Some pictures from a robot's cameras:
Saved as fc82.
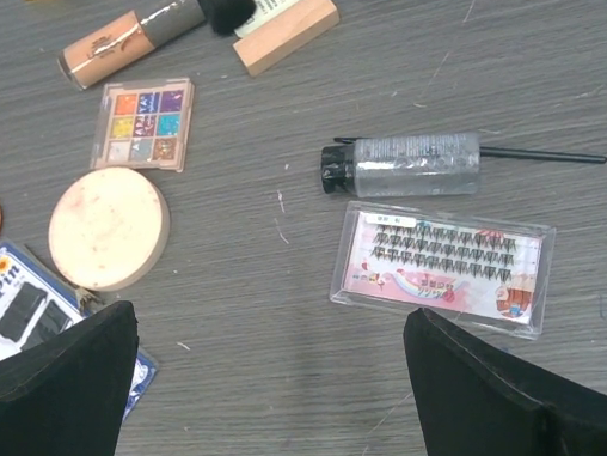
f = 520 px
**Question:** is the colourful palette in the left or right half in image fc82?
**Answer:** Left

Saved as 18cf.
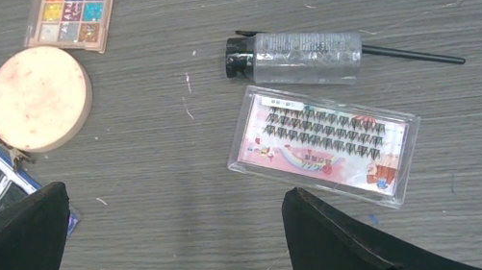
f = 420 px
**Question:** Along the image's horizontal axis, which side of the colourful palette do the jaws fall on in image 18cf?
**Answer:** Right

